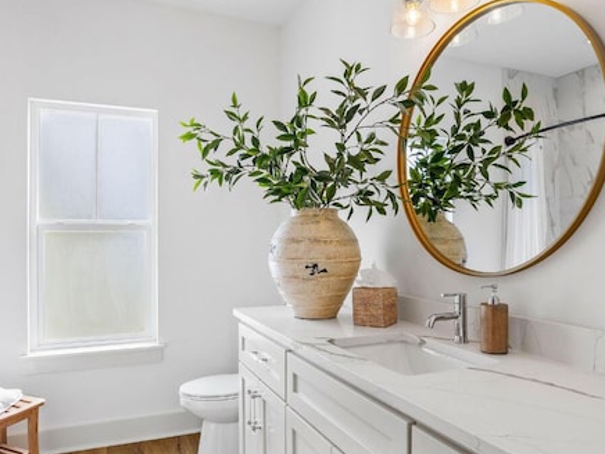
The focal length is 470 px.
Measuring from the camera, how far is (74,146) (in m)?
2.80

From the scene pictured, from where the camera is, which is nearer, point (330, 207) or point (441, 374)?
point (441, 374)

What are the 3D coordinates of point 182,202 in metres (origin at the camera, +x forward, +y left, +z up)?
(2.97, 0.75, 0.15)

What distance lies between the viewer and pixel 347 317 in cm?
194

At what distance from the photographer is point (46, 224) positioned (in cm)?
271

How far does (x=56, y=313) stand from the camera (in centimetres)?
273

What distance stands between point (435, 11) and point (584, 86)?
23.8 inches

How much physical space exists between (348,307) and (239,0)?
1956mm

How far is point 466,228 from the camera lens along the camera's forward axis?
1611 millimetres

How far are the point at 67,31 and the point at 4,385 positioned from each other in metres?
2.01

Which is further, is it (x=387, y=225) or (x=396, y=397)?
(x=387, y=225)

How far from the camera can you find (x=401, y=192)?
1.90 metres

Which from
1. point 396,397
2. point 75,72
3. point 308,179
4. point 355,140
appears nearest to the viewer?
point 396,397

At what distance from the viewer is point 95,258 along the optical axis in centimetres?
283

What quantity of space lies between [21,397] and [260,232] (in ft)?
5.34

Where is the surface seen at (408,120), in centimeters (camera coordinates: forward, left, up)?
(187, -41, 41)

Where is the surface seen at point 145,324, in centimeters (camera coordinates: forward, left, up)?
(293, 99, -61)

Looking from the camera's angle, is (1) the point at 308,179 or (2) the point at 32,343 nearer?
(1) the point at 308,179

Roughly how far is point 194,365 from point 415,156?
6.37 ft

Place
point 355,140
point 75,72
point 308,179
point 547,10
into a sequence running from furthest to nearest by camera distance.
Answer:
point 75,72 → point 355,140 → point 308,179 → point 547,10

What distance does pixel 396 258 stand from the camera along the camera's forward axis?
2.01m

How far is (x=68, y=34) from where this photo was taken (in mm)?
2748

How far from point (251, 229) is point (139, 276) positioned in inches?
30.3
